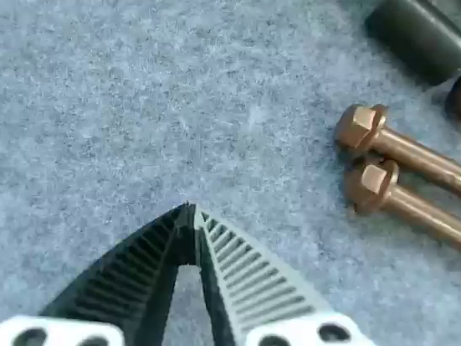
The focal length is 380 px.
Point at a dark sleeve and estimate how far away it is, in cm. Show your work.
Location: (422, 33)
Endpoints: (379, 1), (459, 72)
Span in the image = √((459 - 379)² + (72 - 1)²) = 107 px
Real span ≈ 3.4 cm
Distance = focal length · real span / span in the image = 380 · 3.4 / 107 = 12.1 cm
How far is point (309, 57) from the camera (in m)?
0.139
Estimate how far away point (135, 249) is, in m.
0.105
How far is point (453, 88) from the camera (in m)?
0.128
